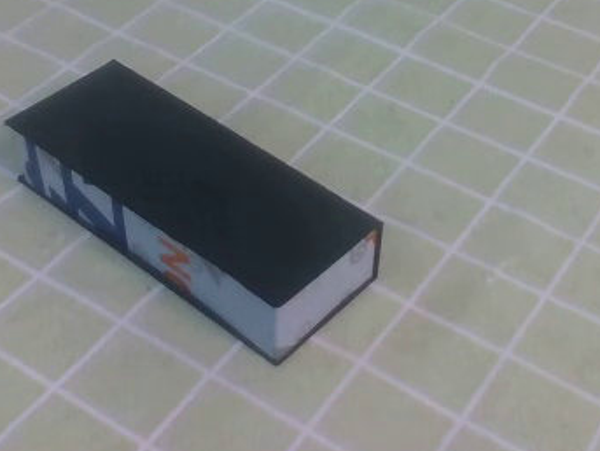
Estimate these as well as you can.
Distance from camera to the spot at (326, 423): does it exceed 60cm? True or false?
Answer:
False.
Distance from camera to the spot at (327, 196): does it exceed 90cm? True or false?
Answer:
False.
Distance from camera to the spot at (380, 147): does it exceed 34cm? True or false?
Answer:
True.
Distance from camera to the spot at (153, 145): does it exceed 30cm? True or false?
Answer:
True.
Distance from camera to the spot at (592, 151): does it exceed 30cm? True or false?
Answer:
True.
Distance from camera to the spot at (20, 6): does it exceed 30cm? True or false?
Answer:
True.
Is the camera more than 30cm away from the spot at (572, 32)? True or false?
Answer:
True.
